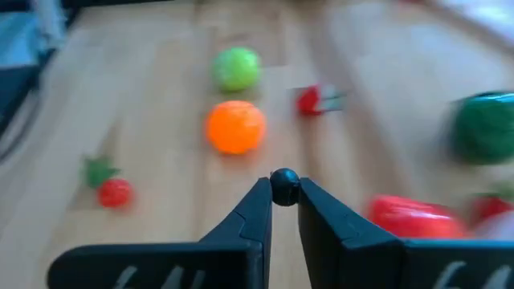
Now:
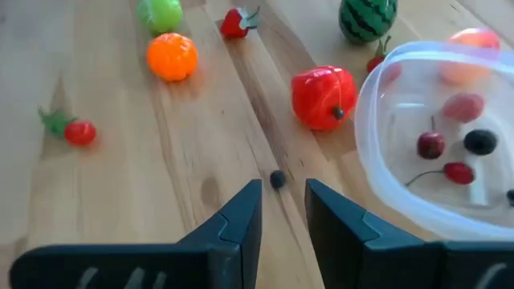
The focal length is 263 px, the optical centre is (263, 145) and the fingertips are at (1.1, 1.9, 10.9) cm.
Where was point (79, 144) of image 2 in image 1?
[109, 204]
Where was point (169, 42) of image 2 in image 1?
[232, 111]
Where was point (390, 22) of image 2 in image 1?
out of view
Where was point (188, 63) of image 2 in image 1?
[249, 138]
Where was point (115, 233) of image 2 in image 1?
out of view
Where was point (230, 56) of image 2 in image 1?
[300, 134]
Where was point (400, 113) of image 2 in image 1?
out of view
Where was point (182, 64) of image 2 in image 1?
[242, 139]
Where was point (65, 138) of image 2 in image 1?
[97, 195]
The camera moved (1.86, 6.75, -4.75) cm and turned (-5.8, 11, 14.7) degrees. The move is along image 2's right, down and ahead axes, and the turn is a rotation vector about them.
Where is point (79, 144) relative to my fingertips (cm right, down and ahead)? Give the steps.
In image 1: (109, 204)
Lens distortion: small
With the camera's turn undone = (109, 204) rotated by (5.8, -11, -14.7) degrees = (58, 231)
Parallax in y = 231 - 144 = 87 px
Pixels from centre = 231 - 145 = 86 px
Depth = (focal length * move down - pixels from centre * move ahead) / parallax = (263 * 6.75 - 86 * (-4.75)) / 87 = (1775.25 - (-408.5)) / 87 = 2183.75 / 87 = 25.1 cm
Right of the camera: about -17.8 cm
Down from the camera: about -0.2 cm
Offset = (right, down, depth) - fingertips = (-17.8, -0.2, 25.1) - (1.1, 1.9, 10.9) = (-18.9, -2.1, 14.2) cm
Would the fingertips close on that exact spot? no
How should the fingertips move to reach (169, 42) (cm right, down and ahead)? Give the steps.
In image 1: (232, 111)
Lens distortion: small
With the camera's turn undone = (232, 111) rotated by (5.8, -11, -14.7) degrees = (167, 98)
Parallax in y = 98 - 42 = 56 px
Pixels from centre = 98 - 145 = -47 px
Depth = (focal length * move down - pixels from centre * move ahead) / parallax = (263 * 6.75 - (-47) * (-4.75)) / 56 = (1775.25 - 223.25) / 56 = 1552 / 56 = 27.7 cm
Right of the camera: about -10.0 cm
Down from the camera: about -11.0 cm
Offset = (right, down, depth) - fingertips = (-10.0, -11.0, 27.7) - (1.1, 1.9, 10.9) = (-11.1, -12.9, 16.8) cm
Would the fingertips close on that exact spot? no
